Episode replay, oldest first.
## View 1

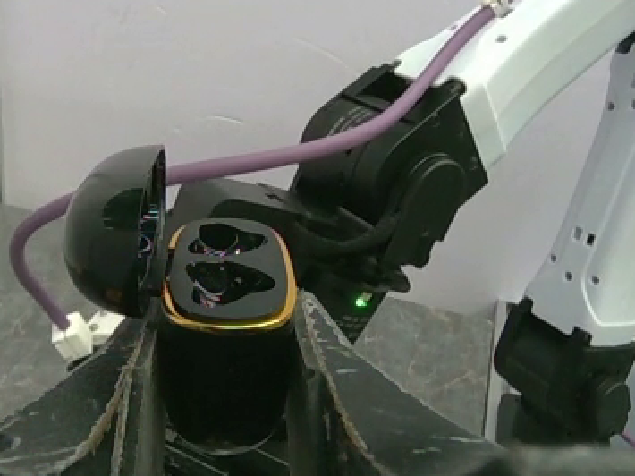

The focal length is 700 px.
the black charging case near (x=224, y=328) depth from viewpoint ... 11.5 centimeters
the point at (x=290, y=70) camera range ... 82.5 centimeters
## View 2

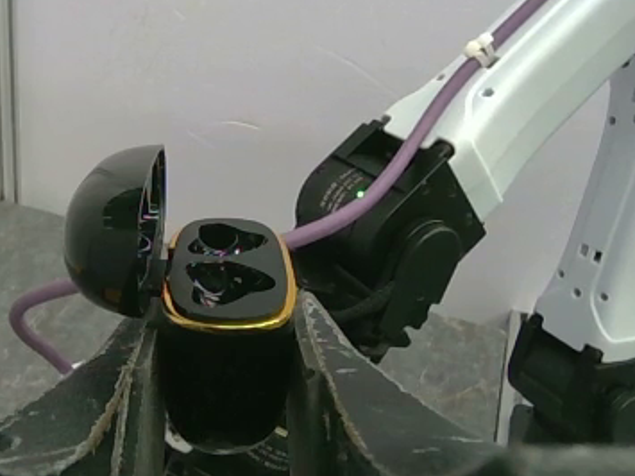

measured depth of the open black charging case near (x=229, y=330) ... 11.6 centimeters
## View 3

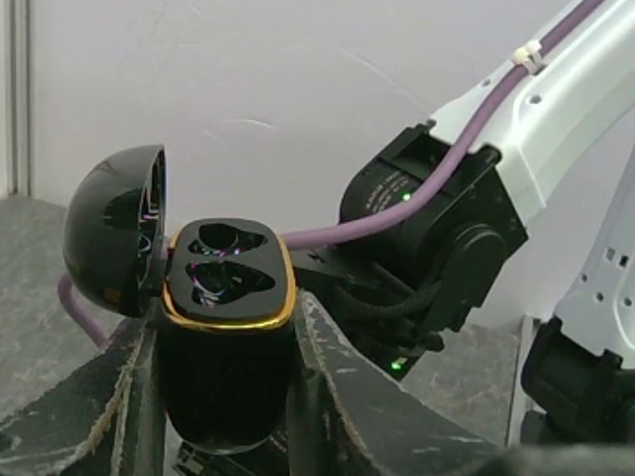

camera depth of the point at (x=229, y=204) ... 92.1 centimeters
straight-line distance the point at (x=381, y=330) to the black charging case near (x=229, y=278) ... 22.3 centimeters
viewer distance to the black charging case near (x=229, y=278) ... 12.9 centimeters
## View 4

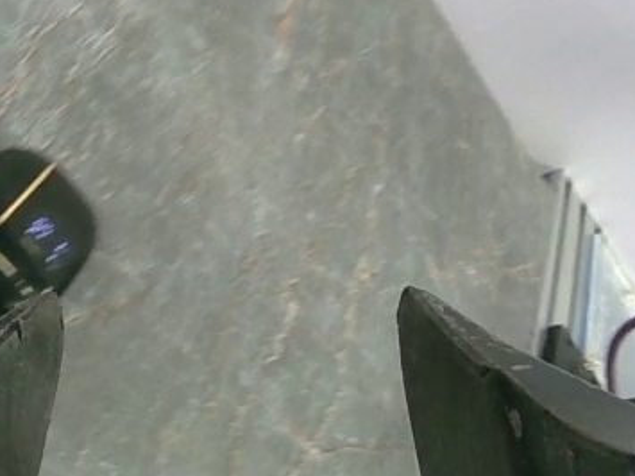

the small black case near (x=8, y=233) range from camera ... 18.7 centimeters
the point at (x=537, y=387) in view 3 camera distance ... 52.3 centimeters
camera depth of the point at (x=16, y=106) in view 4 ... 23.1 centimeters
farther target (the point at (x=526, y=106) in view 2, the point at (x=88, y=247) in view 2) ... The point at (x=526, y=106) in view 2
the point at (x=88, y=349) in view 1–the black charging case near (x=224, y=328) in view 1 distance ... 27.0 centimeters
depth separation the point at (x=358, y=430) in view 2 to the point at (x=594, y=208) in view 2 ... 39.3 centimeters
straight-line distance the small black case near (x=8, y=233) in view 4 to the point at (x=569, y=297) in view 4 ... 49.0 centimeters
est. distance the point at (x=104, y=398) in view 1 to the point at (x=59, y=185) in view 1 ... 94.6 centimeters
